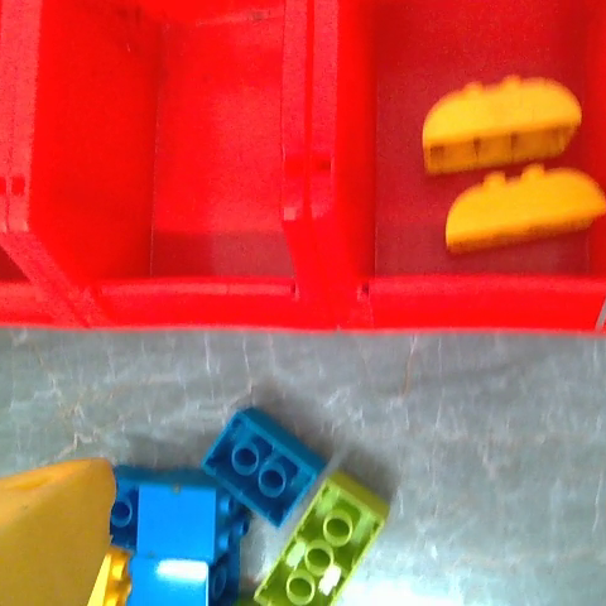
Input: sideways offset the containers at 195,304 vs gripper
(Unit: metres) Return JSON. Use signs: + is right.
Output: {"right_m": -0.073}
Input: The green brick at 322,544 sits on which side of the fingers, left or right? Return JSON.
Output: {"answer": "left"}
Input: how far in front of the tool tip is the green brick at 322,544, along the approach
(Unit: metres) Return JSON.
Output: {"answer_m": 0.078}
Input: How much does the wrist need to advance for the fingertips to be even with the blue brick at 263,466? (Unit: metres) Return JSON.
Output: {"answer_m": 0.101}
